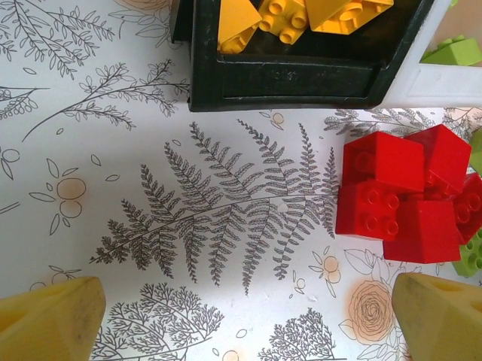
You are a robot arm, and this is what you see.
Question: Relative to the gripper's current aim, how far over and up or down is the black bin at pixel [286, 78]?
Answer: Just 20 mm to the right and 53 mm up.

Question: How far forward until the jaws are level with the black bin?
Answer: About 91 mm, forward only.

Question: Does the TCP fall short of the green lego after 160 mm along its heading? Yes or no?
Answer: No.

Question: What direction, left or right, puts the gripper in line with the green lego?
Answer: I'd say right.

